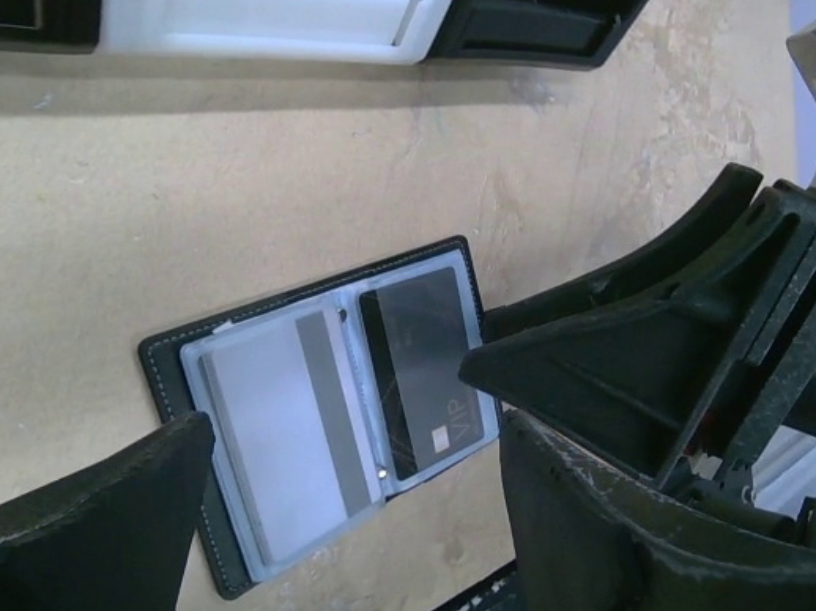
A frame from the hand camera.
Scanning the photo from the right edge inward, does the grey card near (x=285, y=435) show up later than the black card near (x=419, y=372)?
Yes

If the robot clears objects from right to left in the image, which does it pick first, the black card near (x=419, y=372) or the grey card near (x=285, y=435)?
The black card

